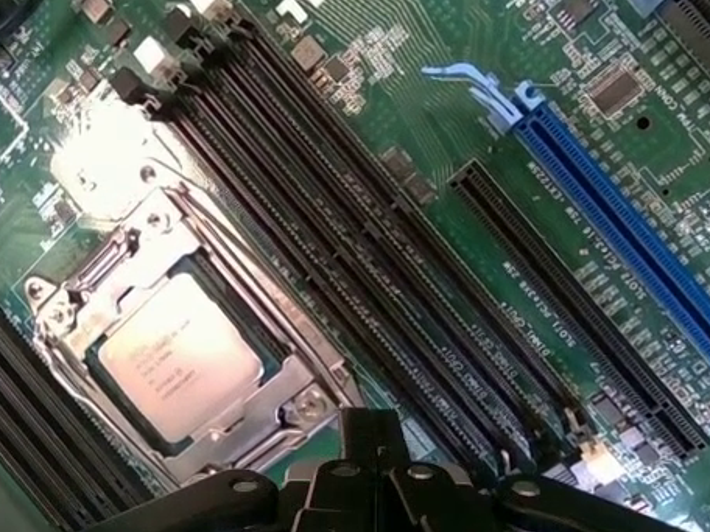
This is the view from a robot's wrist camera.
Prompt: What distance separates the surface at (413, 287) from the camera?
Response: 16.4 centimetres.

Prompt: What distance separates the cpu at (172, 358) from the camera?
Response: 17.6 centimetres.

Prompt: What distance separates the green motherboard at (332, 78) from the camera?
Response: 16.2 centimetres.

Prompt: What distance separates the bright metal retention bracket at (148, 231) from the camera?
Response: 17.2 centimetres.

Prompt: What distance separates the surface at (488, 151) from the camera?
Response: 15.8 centimetres.

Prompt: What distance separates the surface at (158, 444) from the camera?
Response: 18.7 centimetres.

